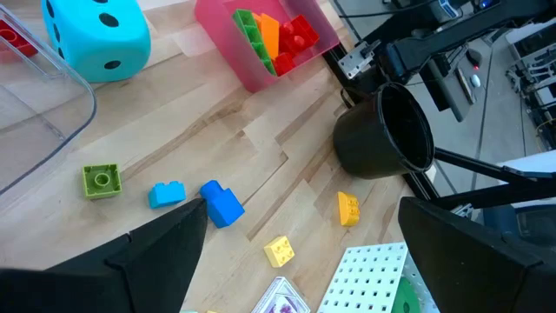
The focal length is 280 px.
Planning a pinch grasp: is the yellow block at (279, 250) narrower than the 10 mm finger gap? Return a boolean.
false

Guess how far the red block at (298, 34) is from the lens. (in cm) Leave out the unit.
56.2

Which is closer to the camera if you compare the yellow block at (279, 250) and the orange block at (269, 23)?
yellow block

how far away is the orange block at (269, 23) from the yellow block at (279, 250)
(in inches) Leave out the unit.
15.6

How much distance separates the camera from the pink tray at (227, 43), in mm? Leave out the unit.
443

